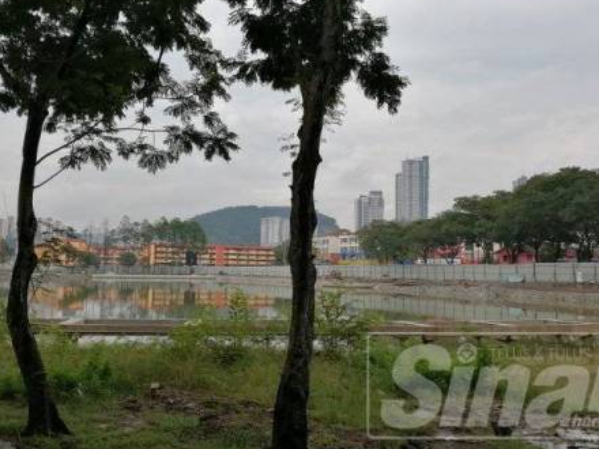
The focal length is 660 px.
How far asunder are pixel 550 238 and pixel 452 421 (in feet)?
153

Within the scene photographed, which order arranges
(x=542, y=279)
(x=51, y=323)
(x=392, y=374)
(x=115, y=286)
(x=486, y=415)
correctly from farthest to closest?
(x=115, y=286) > (x=542, y=279) > (x=51, y=323) > (x=392, y=374) > (x=486, y=415)

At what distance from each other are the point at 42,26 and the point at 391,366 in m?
5.88

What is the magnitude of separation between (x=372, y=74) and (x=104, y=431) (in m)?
3.89

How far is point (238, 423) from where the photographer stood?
617cm

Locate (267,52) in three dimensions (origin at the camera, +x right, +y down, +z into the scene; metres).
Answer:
(-0.29, -1.55, 5.85)

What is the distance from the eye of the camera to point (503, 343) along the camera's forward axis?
12.5 meters

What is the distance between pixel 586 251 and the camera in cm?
4990

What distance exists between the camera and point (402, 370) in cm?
854

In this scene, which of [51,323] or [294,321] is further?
[51,323]

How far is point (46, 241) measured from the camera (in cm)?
597

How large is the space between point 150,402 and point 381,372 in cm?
306

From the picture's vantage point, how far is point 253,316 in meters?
10.2

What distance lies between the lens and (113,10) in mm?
5595

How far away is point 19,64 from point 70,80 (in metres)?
0.93

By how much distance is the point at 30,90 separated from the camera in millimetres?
5885

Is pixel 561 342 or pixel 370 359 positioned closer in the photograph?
pixel 370 359

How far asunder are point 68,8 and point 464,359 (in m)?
6.20

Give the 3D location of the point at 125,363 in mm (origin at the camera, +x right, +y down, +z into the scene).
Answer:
(-2303, 1849, 8785)

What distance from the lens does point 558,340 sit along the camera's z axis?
14.9m

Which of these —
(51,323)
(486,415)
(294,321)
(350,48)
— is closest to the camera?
(294,321)

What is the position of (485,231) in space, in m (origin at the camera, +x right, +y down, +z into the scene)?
(17.05, 0.67, 60.38)

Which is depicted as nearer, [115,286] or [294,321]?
[294,321]
